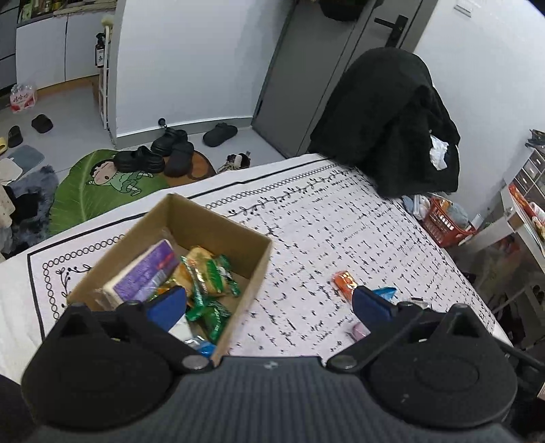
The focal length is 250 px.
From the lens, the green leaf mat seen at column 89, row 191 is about 89.2 centimeters away.
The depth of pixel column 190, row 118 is 131.9 centimeters.
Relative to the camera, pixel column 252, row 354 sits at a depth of 29.2 centimeters.
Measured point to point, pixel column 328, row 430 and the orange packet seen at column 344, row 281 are 37.0 centimeters apart.
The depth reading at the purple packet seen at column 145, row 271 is 27.0 centimeters.
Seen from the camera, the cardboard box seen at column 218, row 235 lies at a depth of 32.7 centimeters.
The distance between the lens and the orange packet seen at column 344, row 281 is 38.8 centimeters.
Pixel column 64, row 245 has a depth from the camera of 29.0 centimeters.
